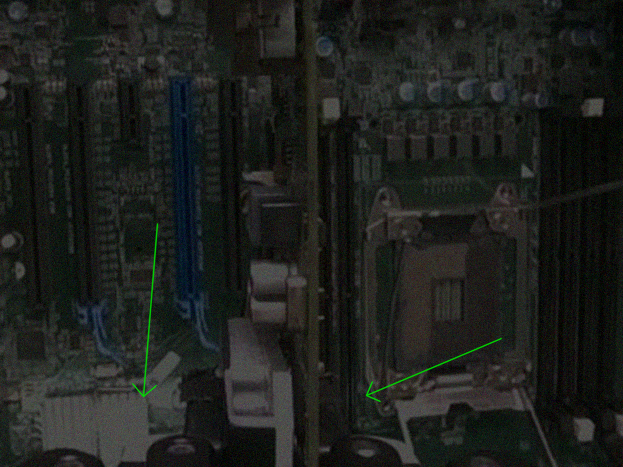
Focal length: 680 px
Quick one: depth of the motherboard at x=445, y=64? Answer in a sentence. The motherboard at x=445, y=64 sits about 29.9 centimeters away.
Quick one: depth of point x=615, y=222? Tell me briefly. Looks like 32.8 centimeters.
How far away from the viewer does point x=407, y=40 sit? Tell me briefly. Close to 29.3 centimeters.
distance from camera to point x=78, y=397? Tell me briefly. Estimated at 27.6 centimeters.
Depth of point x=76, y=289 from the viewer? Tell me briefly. 27.2 centimeters from the camera.
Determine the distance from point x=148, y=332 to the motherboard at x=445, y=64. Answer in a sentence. It's about 17.2 centimeters.
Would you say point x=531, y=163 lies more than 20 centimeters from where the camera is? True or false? true
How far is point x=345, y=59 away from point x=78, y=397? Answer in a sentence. It comes to 18.2 centimeters.
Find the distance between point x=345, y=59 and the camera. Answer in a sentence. It's roughly 28.7 centimeters from the lens.
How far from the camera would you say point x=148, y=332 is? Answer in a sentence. It's roughly 28.2 centimeters from the lens.
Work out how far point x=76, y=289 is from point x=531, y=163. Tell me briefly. roughly 20.7 centimeters
